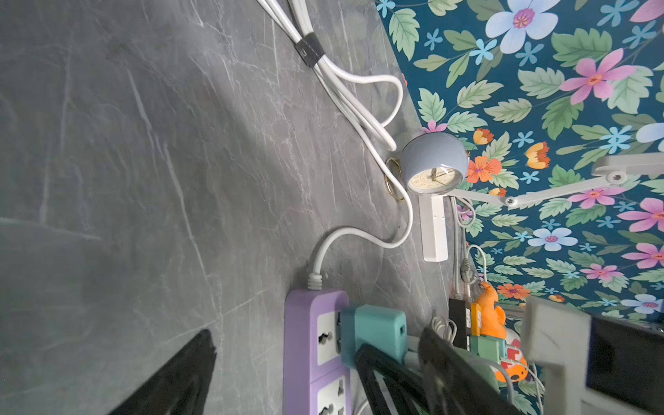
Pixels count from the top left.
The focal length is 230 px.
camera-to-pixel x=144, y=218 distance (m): 0.133
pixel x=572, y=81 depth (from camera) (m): 0.373
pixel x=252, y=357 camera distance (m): 0.167
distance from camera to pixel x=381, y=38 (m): 0.390
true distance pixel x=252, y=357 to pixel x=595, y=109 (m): 0.608
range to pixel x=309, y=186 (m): 0.230
